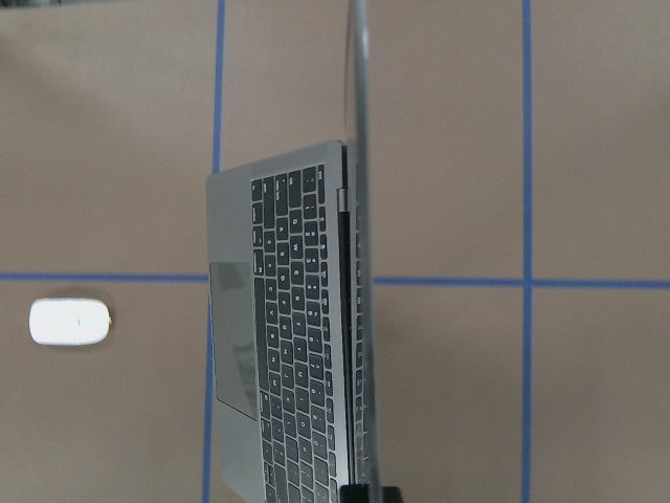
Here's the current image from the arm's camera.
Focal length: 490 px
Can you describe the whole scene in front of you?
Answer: I see an open grey laptop with black keys, turned sideways on a brown surface marked with blue lines. A small white computer mouse lies to the left of it.
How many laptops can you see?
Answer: I can see one laptop.
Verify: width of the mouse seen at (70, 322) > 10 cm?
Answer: no
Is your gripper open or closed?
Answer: I can't tell, because my gripper's fingers aren't clearly visible in this view.
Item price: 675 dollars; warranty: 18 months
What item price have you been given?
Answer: The item price is 675 dollars.
